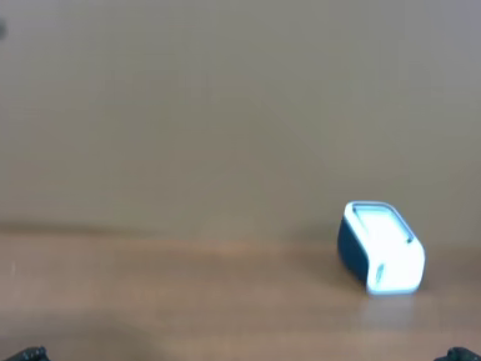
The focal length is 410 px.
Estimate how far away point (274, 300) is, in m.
0.511
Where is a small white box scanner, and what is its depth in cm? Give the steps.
Position in the image: (380, 249)
Opposite edges: (337, 247), (422, 247)
Size in pixels = 422 - 337 = 85 px
Physical size: about 11.8 cm
Depth = focal length * physical size / size in pixels = 410 * 11.8 / 85 = 56.9 cm
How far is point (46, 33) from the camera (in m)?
0.509
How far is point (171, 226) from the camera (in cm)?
64.1
